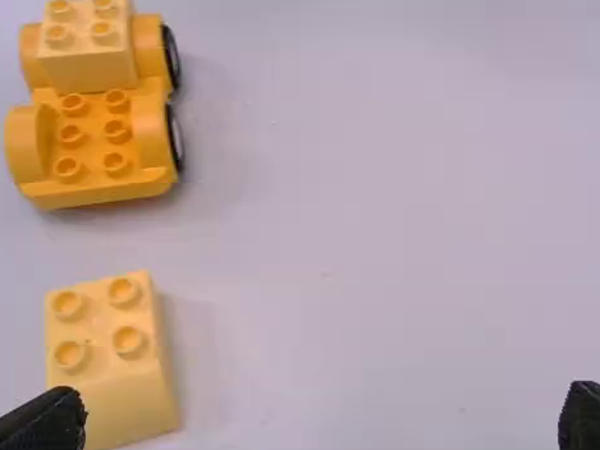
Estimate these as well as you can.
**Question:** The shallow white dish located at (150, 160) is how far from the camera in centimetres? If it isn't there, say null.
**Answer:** null

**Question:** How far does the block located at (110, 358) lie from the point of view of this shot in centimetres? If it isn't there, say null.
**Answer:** 14.7 cm

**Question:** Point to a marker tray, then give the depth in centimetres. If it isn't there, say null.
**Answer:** null

